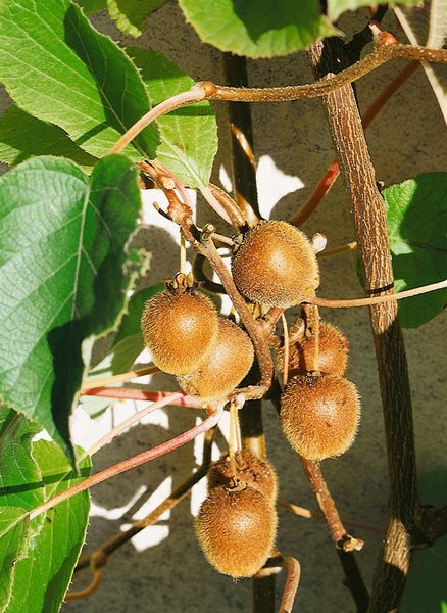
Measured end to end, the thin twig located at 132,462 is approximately 12.1 centimetres.
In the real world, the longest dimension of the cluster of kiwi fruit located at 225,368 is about 19.3 centimetres.
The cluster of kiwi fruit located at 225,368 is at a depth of 58.7 centimetres.
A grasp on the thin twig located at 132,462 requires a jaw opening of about 0.5 centimetres.
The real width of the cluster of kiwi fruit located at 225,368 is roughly 11.1 centimetres.
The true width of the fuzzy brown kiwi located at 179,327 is 4.0 centimetres.
